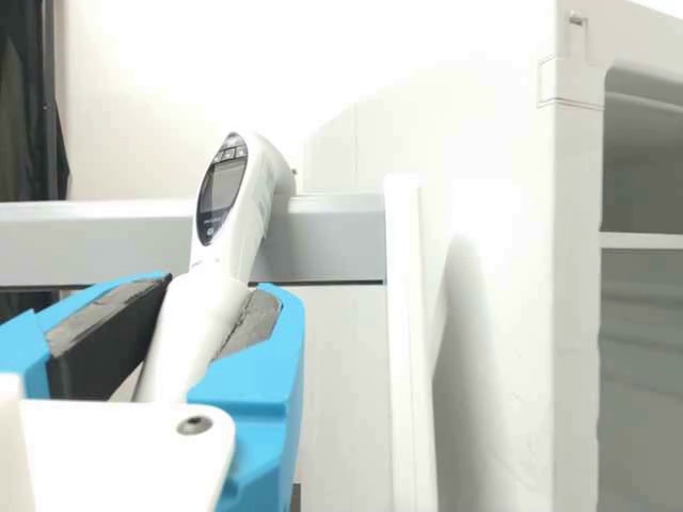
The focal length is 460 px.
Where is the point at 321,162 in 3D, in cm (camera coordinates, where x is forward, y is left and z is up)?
(47.2, 2.5, 9.5)

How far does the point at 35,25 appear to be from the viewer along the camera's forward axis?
3.420ft

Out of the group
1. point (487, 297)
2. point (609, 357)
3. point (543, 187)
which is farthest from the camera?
point (609, 357)

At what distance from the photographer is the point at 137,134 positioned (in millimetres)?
1087

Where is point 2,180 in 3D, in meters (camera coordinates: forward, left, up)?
(1.012, 0.738, 0.161)

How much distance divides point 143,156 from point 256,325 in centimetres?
110.3

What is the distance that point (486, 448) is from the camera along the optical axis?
0.851ft

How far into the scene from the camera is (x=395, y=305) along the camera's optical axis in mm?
238

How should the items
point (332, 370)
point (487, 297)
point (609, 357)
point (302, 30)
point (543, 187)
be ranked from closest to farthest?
point (543, 187), point (487, 297), point (332, 370), point (609, 357), point (302, 30)

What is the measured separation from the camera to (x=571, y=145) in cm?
22.3

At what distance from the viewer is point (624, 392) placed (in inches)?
19.63

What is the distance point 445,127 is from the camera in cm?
28.8

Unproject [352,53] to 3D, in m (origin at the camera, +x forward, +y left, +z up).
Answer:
(1.016, -0.015, 0.439)

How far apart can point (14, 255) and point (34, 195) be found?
942 mm

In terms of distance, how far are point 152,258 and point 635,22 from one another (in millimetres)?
282

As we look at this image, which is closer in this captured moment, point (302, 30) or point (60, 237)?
point (60, 237)

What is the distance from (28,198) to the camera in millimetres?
1044

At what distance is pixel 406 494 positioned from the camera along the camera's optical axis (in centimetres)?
21.6

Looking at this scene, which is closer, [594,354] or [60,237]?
[594,354]

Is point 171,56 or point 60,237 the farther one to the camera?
point 171,56

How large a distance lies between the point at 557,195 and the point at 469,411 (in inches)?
5.21

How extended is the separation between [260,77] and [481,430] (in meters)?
0.977

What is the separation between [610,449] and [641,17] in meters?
0.448
